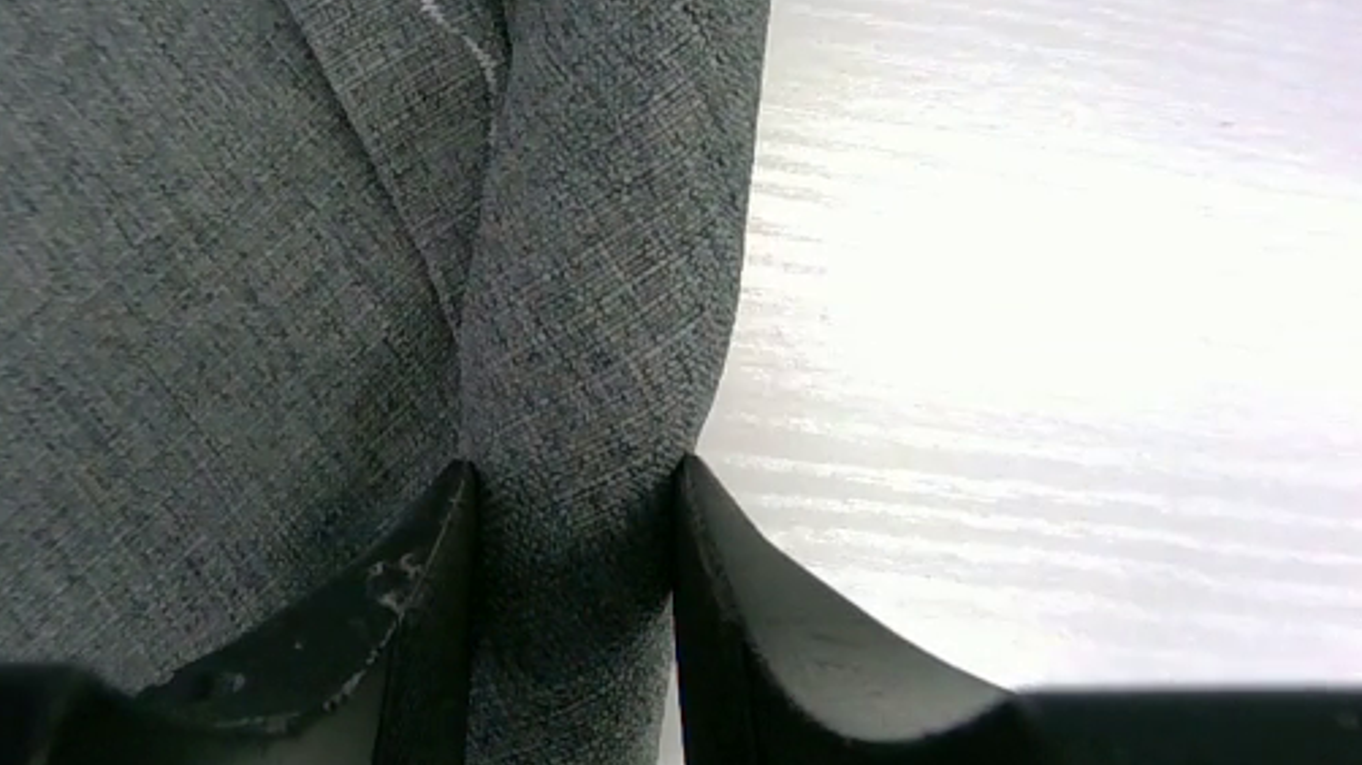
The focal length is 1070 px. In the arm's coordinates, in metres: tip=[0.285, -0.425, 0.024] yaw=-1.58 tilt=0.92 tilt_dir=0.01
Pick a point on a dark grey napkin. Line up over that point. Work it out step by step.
Dark grey napkin: pixel (231, 90)
Spot straight below the gripper: (555, 488)
Offset right in the picture ≈ -0.051 m
Offset up in the picture ≈ 0.060 m
Picture right, in the arm's axes = (cos(yaw), sin(yaw)) = (cos(-1.58), sin(-1.58)) = (-0.009, -1.000)
Picture up, in the arm's axes = (-sin(yaw), cos(yaw)) = (1.000, -0.009)
Move = offset right × picture right + offset up × picture up = -0.051 × (-0.009, -1.000) + 0.060 × (1.000, -0.009) = (0.060, 0.050) m
New position = tip + move = (0.285, -0.425) + (0.060, 0.050) = (0.345, -0.375) m
Length of the move = √(0.060² + 0.050²) = 0.078 m
Lined up before moving (within 0.02 m)? 0.078 ≥ 0.02, so no
